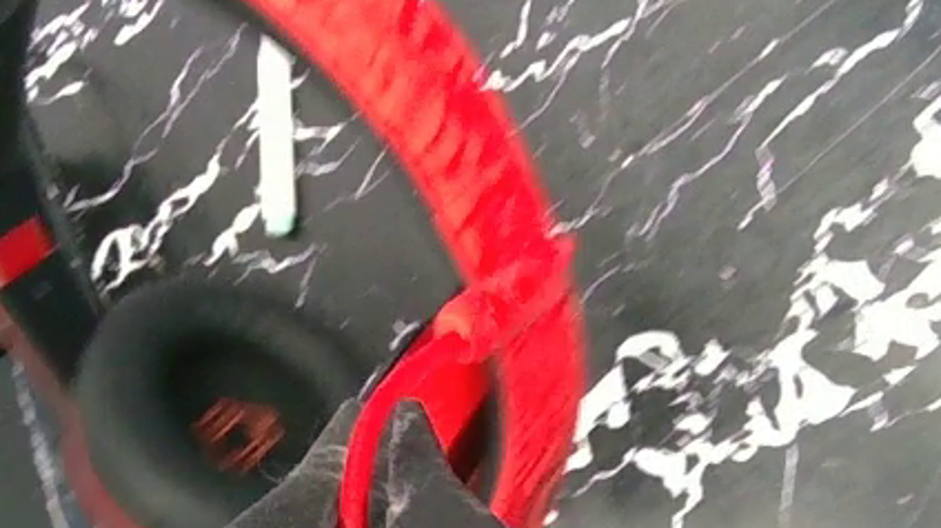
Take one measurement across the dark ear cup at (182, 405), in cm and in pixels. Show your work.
True size ~ 7.0 cm
Edges: (104, 484), (283, 305)
Size in pixels = sqrt((283 - 104)**2 + (484 - 305)**2) = 253 px
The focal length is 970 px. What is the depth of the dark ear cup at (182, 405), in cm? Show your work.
Depth = focal length * true size / size in pixels = 970 * 7.0 / 253 = 26.8 cm
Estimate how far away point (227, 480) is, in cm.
24.7
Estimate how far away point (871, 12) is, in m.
0.305
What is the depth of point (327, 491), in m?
0.103
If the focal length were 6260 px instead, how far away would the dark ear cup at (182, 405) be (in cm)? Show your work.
Depth = focal length * true size / size in pixels = 6260 * 7.0 / 253 = 173.2 cm
